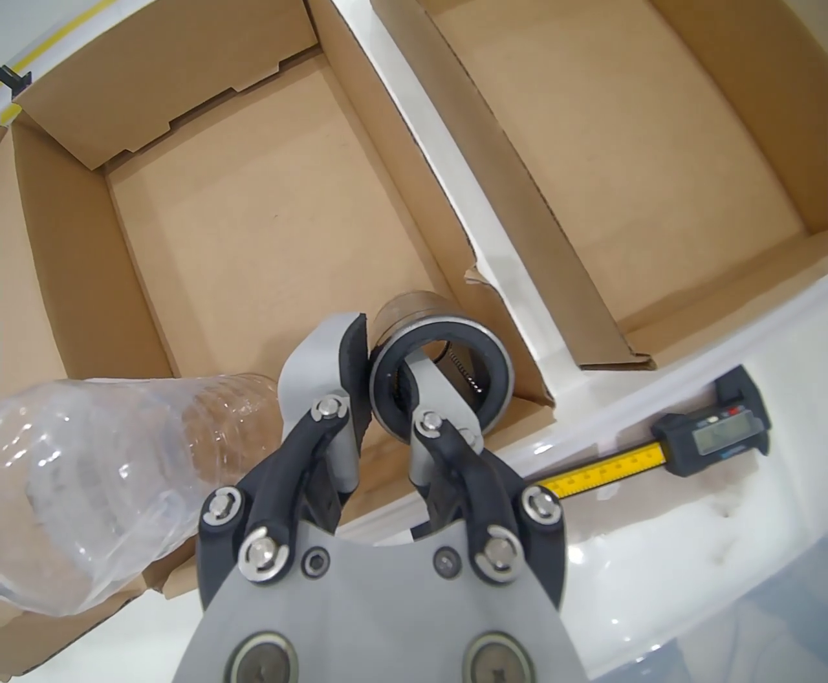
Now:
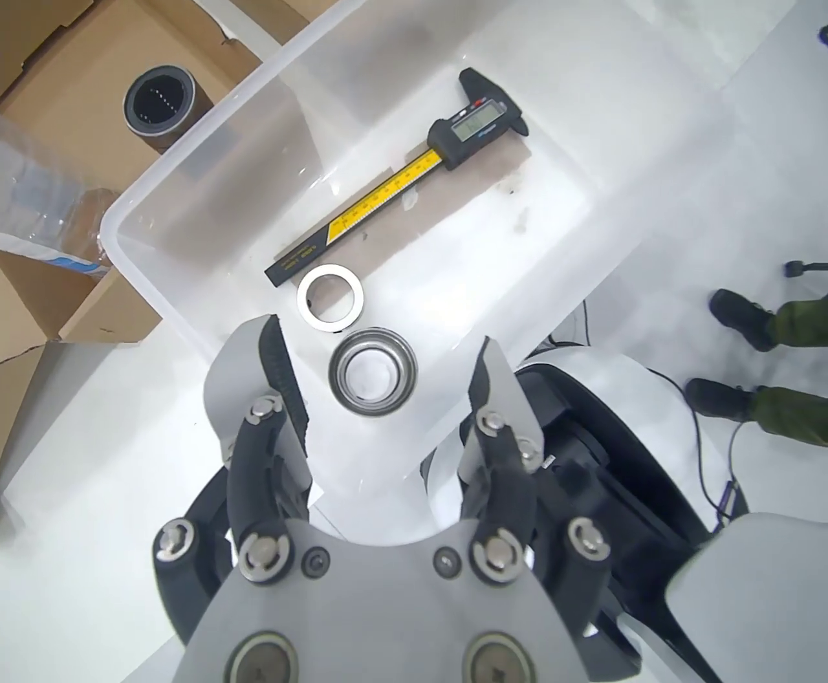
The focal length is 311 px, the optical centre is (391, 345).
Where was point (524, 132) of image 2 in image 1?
[763, 449]
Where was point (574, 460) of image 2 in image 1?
hidden
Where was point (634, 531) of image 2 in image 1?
out of view
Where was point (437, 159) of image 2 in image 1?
[661, 458]
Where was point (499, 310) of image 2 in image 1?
[656, 642]
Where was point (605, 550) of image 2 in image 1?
on the gripper
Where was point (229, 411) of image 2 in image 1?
moved
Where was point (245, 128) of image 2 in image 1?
hidden
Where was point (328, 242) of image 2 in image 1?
hidden
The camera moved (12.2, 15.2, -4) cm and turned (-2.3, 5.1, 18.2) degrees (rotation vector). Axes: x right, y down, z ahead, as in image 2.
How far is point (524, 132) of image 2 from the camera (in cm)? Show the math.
Same point in image 1: (763, 449)
Lens distortion: too large to triangulate
Depth by eye ≈ 23.5 cm
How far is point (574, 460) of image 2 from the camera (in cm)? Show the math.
Same point in image 1: hidden, so can't triangulate
Depth by eye ≈ 70.7 cm
